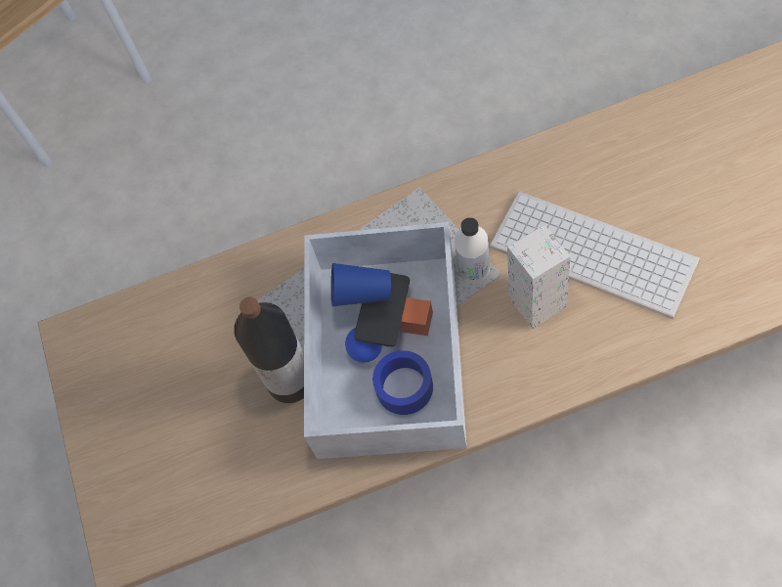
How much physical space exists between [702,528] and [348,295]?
1033 mm

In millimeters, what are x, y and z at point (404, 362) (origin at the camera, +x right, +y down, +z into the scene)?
(23, 122, 1798)

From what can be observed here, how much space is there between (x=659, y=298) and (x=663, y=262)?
7.4cm

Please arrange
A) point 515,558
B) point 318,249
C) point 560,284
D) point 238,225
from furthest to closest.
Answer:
1. point 238,225
2. point 515,558
3. point 318,249
4. point 560,284

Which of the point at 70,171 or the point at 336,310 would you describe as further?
the point at 70,171

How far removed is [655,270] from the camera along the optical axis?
1834mm

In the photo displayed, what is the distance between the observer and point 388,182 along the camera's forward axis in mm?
2740

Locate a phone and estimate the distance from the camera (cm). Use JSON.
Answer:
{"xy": [383, 315], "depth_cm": 179.4}

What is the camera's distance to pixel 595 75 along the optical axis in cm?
281.6

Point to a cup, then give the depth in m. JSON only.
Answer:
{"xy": [359, 285], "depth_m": 1.760}

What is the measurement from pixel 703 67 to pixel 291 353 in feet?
5.468

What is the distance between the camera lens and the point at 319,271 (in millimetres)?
1906

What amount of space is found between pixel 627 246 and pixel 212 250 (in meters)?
1.242

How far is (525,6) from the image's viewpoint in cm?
295.5

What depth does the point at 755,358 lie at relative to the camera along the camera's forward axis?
2.398 metres

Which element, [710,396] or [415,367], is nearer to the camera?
[415,367]

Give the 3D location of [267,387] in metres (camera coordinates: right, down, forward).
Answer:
(-0.217, 0.165, 1.783)

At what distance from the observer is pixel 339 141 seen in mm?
2820

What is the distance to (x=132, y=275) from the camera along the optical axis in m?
2.706
